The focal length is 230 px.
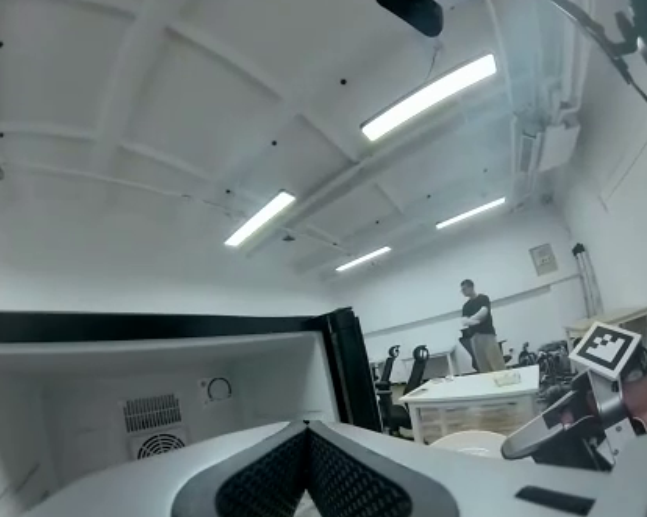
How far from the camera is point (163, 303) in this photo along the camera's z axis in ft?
9.896

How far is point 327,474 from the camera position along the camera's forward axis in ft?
0.240

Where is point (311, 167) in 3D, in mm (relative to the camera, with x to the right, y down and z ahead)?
(-153, -1298, 3358)

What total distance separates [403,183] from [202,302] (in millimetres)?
3808

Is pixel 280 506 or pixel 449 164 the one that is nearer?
pixel 280 506

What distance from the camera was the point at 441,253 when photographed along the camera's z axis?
16.339 feet

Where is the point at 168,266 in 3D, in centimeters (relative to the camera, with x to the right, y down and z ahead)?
(-241.9, 4.6, 327.1)

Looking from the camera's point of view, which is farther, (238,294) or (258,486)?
(238,294)

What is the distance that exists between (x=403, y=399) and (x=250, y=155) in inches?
123.62

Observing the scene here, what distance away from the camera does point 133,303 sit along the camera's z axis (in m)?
2.686

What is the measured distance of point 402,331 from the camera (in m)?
5.184

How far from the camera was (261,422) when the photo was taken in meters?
0.350

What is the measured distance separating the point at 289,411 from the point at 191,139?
310.1 cm

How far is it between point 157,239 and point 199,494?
4.143 meters

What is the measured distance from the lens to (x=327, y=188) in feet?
11.783

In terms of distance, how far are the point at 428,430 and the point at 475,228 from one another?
4.066m

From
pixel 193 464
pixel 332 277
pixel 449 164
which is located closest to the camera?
pixel 193 464

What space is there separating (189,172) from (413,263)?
467.8cm

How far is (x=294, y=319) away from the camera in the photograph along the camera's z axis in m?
0.304

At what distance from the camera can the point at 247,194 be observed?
138.26 inches

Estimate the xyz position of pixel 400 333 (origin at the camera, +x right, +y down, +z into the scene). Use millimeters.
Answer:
(1827, 1695, 5201)

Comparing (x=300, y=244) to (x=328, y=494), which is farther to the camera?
(x=300, y=244)

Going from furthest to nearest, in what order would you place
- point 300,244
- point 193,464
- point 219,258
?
1. point 300,244
2. point 219,258
3. point 193,464
